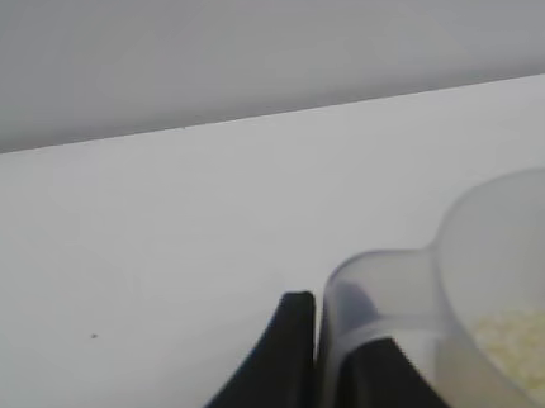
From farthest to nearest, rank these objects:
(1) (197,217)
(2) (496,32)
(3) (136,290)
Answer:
(2) (496,32), (1) (197,217), (3) (136,290)

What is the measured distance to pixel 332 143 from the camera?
11.49 inches

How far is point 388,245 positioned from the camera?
23.1cm

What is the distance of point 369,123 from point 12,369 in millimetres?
192

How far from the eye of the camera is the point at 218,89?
1.010ft

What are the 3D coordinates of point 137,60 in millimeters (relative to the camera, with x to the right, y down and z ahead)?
(-57, -61, 284)

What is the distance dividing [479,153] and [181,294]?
0.515 ft

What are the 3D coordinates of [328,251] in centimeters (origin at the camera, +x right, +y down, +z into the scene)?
(2.0, 1.7, 22.6)

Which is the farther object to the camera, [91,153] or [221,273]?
[91,153]

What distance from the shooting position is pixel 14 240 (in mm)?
225

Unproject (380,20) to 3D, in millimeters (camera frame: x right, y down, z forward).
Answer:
(53, -90, 317)

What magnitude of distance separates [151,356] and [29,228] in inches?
2.96

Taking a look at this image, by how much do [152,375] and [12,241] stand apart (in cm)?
7.8

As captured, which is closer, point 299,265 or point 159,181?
point 299,265

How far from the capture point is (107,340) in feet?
0.621

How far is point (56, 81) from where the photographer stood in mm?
277

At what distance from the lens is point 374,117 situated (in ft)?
1.038

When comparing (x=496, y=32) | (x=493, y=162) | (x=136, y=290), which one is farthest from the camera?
(x=496, y=32)

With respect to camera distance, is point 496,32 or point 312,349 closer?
point 312,349

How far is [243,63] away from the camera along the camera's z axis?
0.996 feet

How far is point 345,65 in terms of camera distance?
32.5 centimetres

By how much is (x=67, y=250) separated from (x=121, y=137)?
78 millimetres

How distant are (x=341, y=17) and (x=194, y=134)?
90mm
